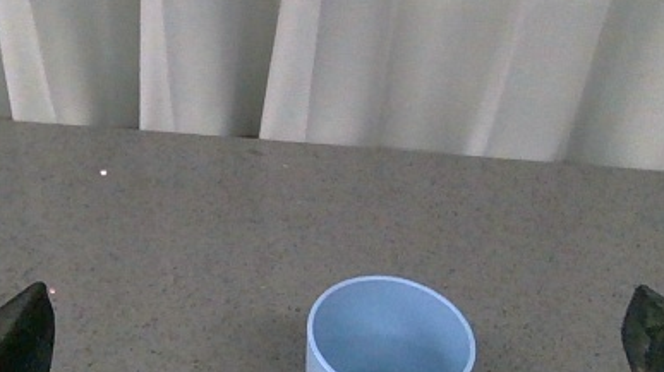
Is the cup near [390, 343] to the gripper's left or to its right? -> Right
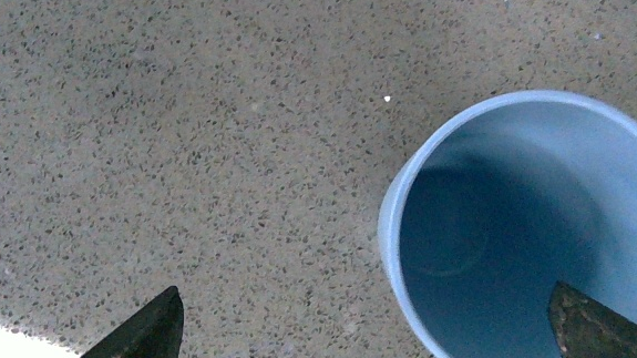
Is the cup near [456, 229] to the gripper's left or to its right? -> Right
